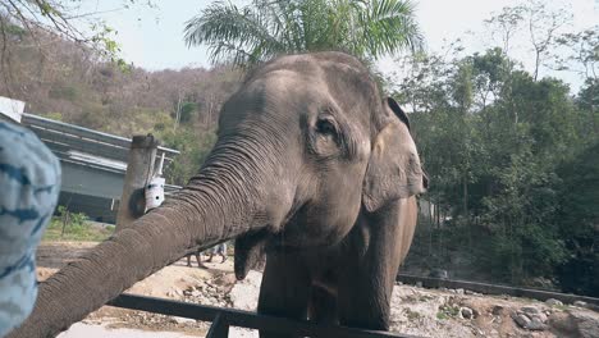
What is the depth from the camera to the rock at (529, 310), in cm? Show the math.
Edge pixels: (520, 310), (540, 309)
True size parallel to the image plane ≈ 35.8 cm
Apparent size = sqrt((540 - 520)^2 + (310 - 309)^2) = 20 px
Focal length ≈ 540 px
Depth = focal length * true size / apparent size = 540 * 35.8 / 20 = 966.6 cm
